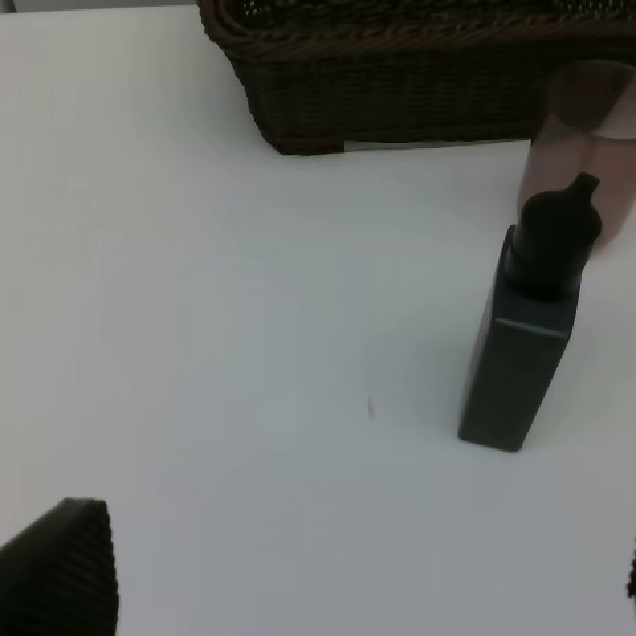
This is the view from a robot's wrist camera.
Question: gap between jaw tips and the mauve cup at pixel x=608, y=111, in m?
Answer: 0.397m

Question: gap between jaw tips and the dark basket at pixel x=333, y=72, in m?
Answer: 0.386m

